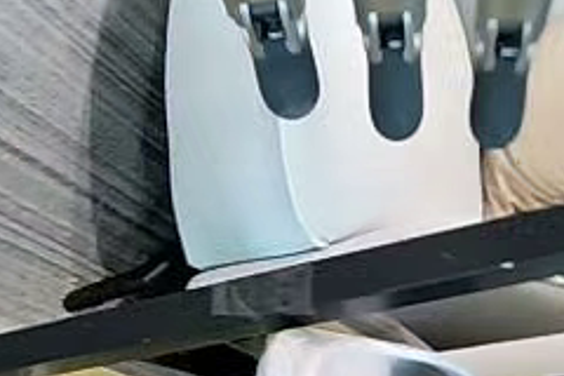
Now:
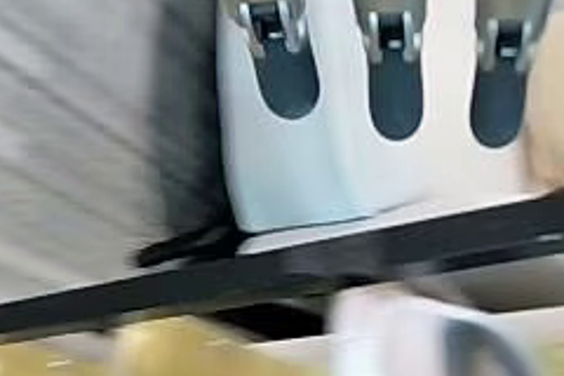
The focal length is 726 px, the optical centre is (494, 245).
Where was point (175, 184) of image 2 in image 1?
[112, 219]
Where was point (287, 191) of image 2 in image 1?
[235, 222]
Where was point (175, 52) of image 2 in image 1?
[115, 81]
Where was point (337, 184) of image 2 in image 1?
[288, 213]
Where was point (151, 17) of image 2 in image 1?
[89, 45]
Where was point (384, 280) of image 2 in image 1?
[321, 320]
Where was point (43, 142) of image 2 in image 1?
out of view
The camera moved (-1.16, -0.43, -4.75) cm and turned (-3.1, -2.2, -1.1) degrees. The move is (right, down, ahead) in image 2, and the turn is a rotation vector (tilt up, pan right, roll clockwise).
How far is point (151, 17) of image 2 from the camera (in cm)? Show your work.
Match in image 1: (89, 45)
Lens distortion: small
With the camera's turn undone = (89, 45) rotated by (3.1, 2.2, 1.1) degrees = (123, -1)
Shift in x = 123 − 151 = -28 px
Pixels from centre = 123 − 494 = -371 px
Depth = (focal length × move right − pixels from centre × move ahead) ÷ shift = (726 × (-1.16) − (-371) × (-4.75)) ÷ (-28) = (-842.16 − 1762.25) ÷ (-28) = -2604.41 ÷ (-28) = 93.0 cm
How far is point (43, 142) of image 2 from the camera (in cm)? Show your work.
Match in image 1: out of view, so can't triangulate
Depth ≈ 77.1 cm
